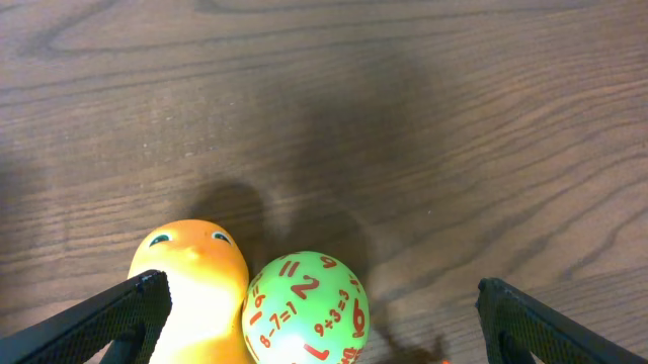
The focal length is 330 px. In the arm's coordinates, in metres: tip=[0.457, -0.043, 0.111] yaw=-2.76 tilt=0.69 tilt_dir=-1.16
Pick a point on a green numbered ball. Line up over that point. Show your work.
Green numbered ball: at (307, 302)
Spot straight below the gripper: (324, 289)
Error right in the image ≈ -0.008 m
Error up in the image ≈ -0.006 m
Image right, in the arm's axes = (cos(yaw), sin(yaw)) = (cos(-2.76), sin(-2.76)) = (-0.928, -0.372)
Image up, in the arm's axes = (-sin(yaw), cos(yaw)) = (0.372, -0.928)
Move = error right * image right + error up * image up = -0.008 * (-0.928, -0.372) + (-0.006) * (0.372, -0.928) = (0.005, 0.009) m
New position = tip + move = (0.457, -0.043) + (0.005, 0.009) = (0.462, -0.034) m
Length of the move = sqrt(0.005^2 + 0.009^2) = 0.010 m
Lined up before the move (within 0.02 m)? 0.010 < 0.02, so yes
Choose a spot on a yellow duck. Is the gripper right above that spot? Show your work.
Yellow duck: at (189, 249)
Spot straight below the gripper: (324, 289)
Error right in the image ≈ -0.064 m
Error up in the image ≈ 0.018 m
Image right, in the arm's axes = (cos(yaw), sin(yaw)) = (cos(-2.76), sin(-2.76)) = (-0.928, -0.372)
Image up, in the arm's axes = (-sin(yaw), cos(yaw)) = (0.372, -0.928)
Move = error right * image right + error up * image up = -0.064 * (-0.928, -0.372) + 0.018 * (0.372, -0.928) = (0.066, 0.007) m
New position = tip + move = (0.457, -0.043) + (0.066, 0.007) = (0.523, -0.036) m
Length of the move = sqrt(0.066^2 + 0.007^2) = 0.066 m
Lined up (within 0.02 m)? 0.066 >= 0.02, so no
